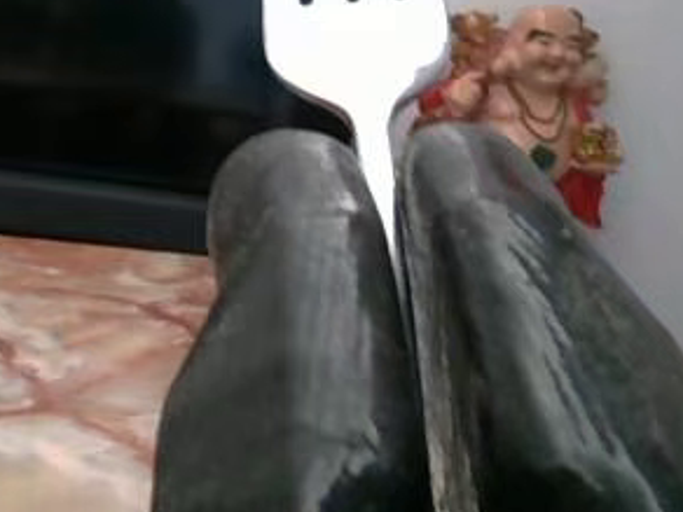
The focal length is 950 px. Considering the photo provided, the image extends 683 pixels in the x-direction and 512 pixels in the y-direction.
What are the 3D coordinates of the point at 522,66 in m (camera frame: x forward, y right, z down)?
(1.402, 0.267, -0.285)

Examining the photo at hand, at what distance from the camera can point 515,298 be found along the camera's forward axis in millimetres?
67

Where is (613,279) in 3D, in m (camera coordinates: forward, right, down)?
(0.072, 0.020, 0.002)

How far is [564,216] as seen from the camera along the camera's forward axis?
0.08 m

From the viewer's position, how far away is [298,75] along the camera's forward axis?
112 millimetres

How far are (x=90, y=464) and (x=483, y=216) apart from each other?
43.8 centimetres

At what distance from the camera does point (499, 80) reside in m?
1.41

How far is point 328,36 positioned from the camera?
11.5 centimetres

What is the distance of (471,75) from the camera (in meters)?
1.38

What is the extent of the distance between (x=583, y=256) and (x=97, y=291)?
69.1cm

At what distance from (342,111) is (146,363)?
52.2 cm

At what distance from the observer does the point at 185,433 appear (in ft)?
0.21

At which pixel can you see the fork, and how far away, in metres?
(356, 47), 0.113 metres

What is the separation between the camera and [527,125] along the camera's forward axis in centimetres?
140.8
